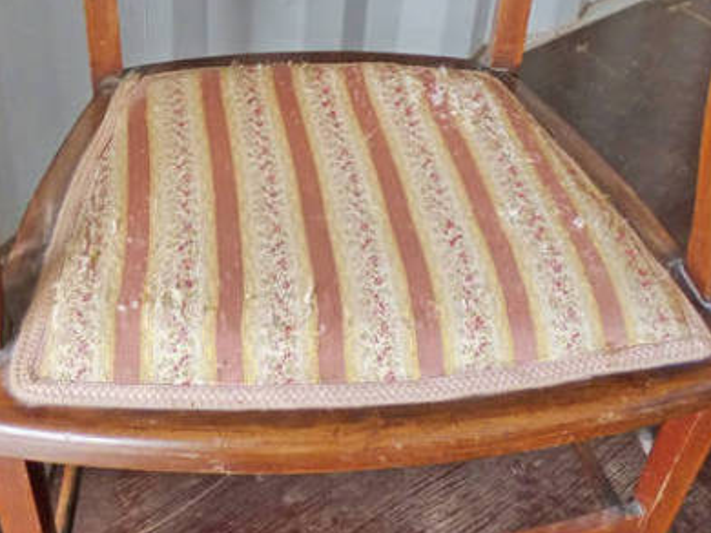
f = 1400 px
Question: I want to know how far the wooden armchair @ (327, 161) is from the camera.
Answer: 990 mm

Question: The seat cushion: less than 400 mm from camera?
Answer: Nope

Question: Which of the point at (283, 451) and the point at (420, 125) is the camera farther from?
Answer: The point at (420, 125)

